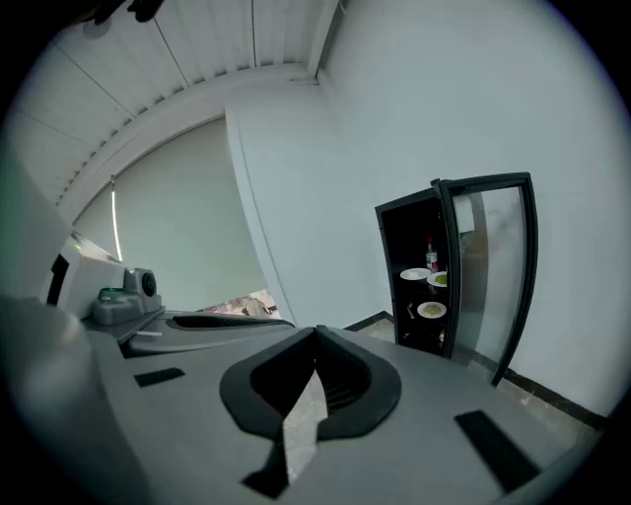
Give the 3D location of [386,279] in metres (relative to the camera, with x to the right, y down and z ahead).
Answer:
(0.624, 0.238, 1.244)

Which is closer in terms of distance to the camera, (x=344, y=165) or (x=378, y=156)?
(x=378, y=156)

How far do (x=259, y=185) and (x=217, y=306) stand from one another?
1.12 meters

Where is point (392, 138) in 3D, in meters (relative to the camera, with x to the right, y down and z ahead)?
(0.501, -0.754, 0.777)

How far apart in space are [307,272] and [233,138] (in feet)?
4.43

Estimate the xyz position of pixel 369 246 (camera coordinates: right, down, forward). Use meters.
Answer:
(0.473, -0.061, 1.302)

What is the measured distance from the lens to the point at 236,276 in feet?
3.79

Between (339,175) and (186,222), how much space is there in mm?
1389

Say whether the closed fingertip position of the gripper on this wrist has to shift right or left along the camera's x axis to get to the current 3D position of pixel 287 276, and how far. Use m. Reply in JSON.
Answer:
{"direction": "left", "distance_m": 0.233}

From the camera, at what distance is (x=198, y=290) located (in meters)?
1.09

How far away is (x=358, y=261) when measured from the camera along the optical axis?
51.02 inches

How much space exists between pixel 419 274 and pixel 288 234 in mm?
936

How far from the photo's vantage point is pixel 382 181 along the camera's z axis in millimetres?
1030

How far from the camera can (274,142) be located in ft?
3.57

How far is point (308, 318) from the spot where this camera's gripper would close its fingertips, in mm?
1261

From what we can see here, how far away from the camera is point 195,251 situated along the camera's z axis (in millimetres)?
1063

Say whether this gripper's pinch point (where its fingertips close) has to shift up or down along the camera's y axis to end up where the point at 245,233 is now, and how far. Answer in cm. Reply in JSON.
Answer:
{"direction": "up", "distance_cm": 21.2}

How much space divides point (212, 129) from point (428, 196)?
5.644 feet

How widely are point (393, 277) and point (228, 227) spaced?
1230mm

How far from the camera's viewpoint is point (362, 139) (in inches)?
41.02

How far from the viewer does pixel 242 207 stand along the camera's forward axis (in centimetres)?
110.4

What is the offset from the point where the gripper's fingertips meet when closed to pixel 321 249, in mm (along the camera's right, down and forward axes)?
(49, -85, 1123)

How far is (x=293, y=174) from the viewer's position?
3.750 ft
